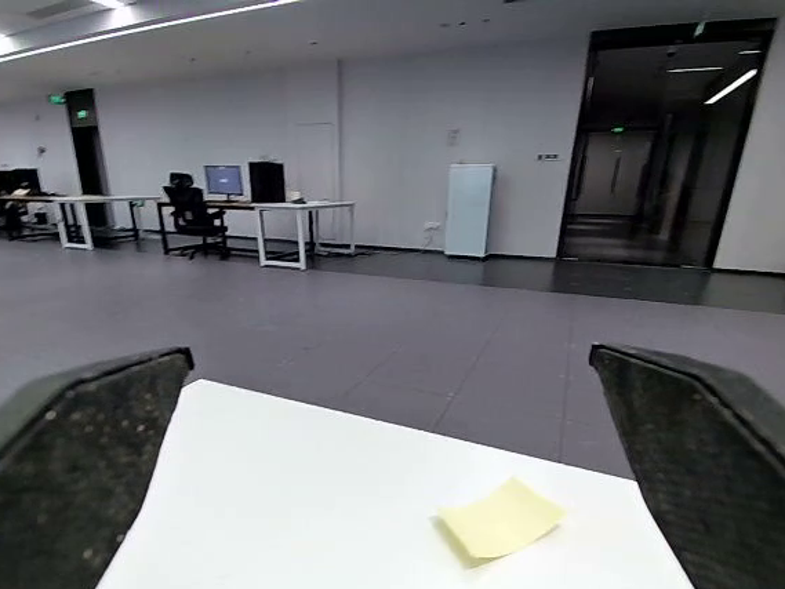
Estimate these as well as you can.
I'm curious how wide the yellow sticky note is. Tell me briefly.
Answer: The true width of the yellow sticky note is 4.8 centimeters.
